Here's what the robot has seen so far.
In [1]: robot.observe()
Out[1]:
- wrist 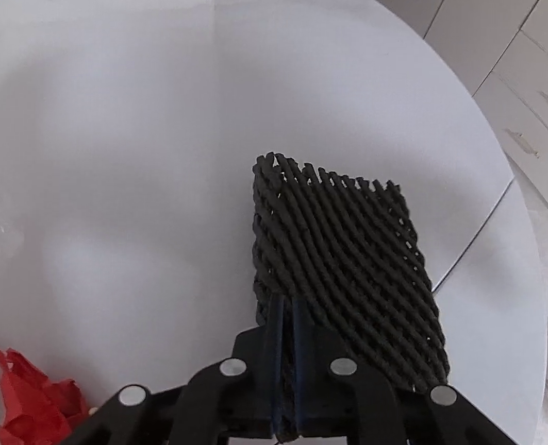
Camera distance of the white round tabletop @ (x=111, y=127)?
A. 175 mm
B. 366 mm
A
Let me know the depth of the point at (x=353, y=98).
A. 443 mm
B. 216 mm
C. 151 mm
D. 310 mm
B
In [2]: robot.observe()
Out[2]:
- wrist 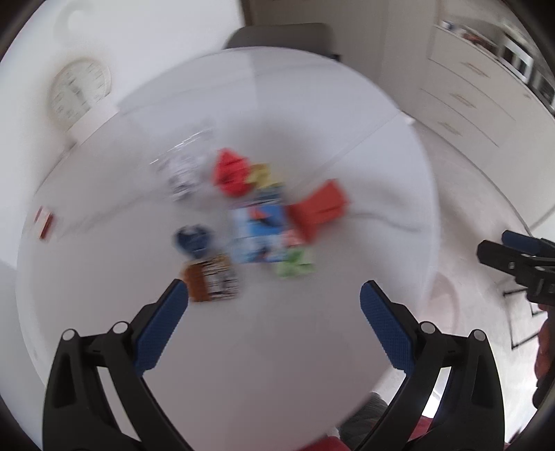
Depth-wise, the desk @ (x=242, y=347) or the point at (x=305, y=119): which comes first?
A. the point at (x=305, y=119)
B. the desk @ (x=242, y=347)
B
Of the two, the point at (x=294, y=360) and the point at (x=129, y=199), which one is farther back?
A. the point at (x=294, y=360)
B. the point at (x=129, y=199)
B
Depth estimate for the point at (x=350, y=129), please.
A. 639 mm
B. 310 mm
B
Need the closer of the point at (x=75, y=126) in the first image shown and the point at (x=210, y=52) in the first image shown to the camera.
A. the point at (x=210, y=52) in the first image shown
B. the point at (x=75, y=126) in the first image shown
B
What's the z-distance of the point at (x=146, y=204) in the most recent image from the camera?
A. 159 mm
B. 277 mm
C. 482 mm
B
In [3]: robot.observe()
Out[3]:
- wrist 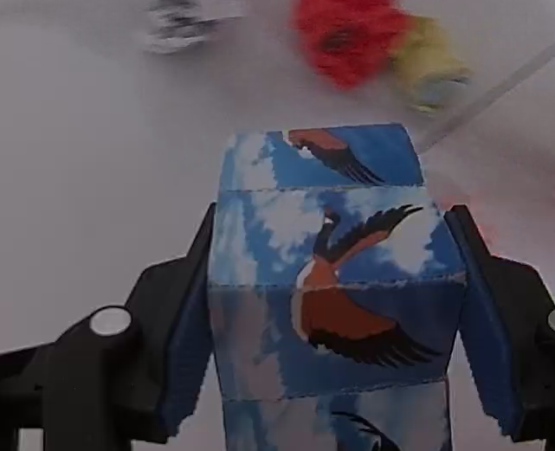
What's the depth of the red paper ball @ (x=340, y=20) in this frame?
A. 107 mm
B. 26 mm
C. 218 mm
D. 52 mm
C
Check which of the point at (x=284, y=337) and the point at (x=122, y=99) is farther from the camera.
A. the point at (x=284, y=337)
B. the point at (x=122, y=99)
B
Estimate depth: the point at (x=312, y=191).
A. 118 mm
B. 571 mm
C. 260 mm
A
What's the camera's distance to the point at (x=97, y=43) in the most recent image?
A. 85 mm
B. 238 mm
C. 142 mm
B
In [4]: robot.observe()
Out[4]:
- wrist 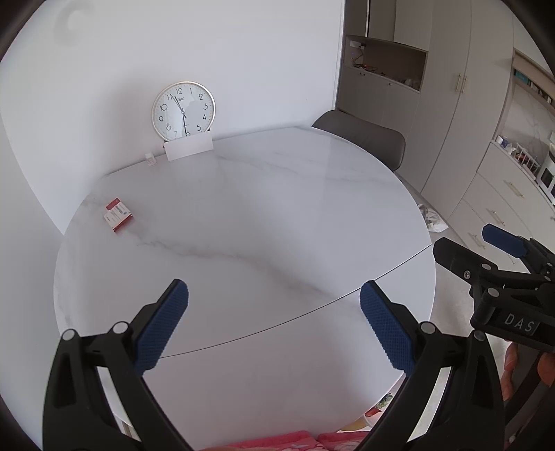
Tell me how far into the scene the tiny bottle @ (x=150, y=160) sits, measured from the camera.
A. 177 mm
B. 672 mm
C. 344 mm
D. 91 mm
B
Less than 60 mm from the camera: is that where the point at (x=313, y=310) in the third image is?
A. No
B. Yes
A
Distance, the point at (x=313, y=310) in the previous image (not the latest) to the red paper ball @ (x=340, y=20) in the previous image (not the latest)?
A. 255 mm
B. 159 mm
B
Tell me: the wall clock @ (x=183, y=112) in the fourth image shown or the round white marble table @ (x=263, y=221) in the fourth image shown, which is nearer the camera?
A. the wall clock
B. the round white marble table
B
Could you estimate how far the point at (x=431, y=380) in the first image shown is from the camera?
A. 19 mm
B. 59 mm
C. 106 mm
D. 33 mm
C
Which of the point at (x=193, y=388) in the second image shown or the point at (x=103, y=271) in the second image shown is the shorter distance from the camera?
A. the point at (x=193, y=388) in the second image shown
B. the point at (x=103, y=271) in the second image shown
A
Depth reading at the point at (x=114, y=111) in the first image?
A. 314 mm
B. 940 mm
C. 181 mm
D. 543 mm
C
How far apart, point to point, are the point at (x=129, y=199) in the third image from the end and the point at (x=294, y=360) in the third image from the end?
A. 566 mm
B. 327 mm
B
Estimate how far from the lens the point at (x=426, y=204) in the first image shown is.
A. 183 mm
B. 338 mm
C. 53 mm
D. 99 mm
A
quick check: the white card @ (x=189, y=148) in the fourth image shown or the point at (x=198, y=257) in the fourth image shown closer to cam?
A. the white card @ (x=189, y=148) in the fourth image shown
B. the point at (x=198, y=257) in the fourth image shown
B
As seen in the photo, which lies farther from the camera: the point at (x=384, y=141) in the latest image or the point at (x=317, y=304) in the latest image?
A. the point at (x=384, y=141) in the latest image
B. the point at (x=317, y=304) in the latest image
A
